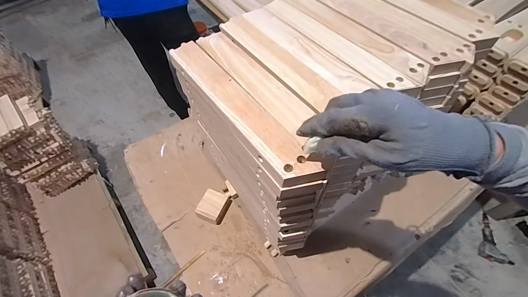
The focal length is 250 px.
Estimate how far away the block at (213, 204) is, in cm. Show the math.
Opposite edges: (221, 192), (206, 221)
True span ≈ 7.4 cm
Apparent span = sqrt((221 - 206)^2 + (221 - 192)^2) = 33 px
Distance from the camera = focal length * true span / apparent span = 250 * 7.4 / 33 = 56.1 cm
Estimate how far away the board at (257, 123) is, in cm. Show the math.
Opposite edges: (170, 53), (309, 182)
True span ≈ 24.5 cm
Apparent span = sqrt((309 - 170)^2 + (182 - 53)^2) = 190 px
Distance from the camera = focal length * true span / apparent span = 250 * 24.5 / 190 = 32.2 cm
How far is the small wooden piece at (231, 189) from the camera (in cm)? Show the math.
Opposite edges: (225, 181), (236, 198)
True span ≈ 5.0 cm
Apparent span = sqrt((236 - 225)^2 + (198 - 181)^2) = 20 px
Distance from the camera = focal length * true span / apparent span = 250 * 5.0 / 20 = 62.5 cm
